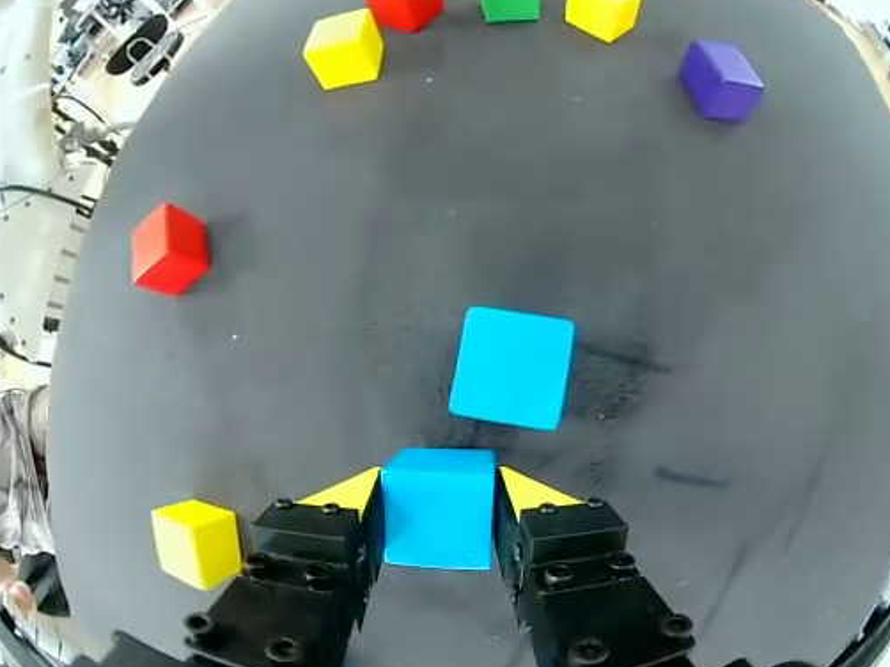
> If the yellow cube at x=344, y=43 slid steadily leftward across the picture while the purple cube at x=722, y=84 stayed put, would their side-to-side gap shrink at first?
no
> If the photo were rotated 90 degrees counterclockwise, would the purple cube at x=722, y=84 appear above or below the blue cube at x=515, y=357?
above
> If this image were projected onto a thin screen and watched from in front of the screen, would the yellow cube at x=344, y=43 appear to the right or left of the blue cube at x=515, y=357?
left
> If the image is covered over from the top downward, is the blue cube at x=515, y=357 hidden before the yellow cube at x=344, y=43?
no
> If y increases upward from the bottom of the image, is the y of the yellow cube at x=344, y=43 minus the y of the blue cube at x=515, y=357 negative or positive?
positive
